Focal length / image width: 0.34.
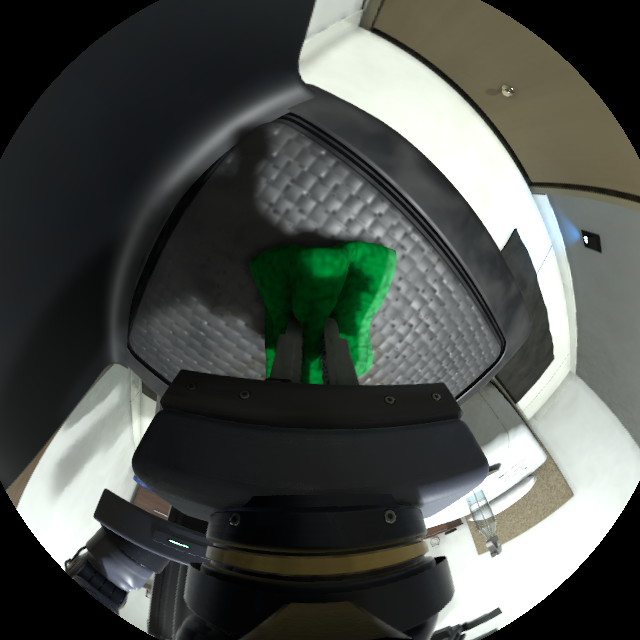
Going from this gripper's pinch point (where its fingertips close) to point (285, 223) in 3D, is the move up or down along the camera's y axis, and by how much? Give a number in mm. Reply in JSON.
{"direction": "up", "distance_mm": 74}

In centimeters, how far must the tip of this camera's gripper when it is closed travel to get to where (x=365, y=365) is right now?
5.3

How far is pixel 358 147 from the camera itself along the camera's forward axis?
116 mm

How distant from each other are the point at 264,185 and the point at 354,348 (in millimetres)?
139

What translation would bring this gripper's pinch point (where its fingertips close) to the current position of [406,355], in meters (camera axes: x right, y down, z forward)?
(0.089, 0.028, 0.031)

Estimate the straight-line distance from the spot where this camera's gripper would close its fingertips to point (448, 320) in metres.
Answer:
0.129

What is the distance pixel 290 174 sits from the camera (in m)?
0.124

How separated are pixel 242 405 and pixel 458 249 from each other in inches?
7.40

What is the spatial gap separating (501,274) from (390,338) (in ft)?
0.451

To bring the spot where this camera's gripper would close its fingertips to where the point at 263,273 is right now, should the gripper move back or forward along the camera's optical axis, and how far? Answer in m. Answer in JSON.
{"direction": "back", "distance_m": 0.029}

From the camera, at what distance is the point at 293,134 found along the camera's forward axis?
0.360 ft

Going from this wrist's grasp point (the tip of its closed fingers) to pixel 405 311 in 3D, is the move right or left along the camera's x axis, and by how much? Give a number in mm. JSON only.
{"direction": "right", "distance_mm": 79}

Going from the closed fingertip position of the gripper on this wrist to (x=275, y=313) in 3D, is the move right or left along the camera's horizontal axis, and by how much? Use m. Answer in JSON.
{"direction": "left", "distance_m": 0.027}

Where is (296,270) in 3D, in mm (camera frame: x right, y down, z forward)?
(-13, -27, 117)

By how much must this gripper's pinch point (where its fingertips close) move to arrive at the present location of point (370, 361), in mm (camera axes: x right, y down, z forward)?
(50, 30, 17)

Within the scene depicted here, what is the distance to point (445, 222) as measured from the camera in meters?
0.140

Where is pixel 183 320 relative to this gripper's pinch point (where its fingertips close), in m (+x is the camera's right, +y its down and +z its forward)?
(-0.116, -0.006, 0.003)

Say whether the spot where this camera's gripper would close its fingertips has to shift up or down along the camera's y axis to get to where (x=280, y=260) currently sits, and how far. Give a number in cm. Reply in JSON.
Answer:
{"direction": "up", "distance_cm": 4.3}

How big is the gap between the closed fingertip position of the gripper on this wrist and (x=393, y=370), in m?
0.098

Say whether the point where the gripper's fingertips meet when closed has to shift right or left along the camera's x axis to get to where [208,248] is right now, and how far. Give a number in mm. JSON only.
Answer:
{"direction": "left", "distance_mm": 78}
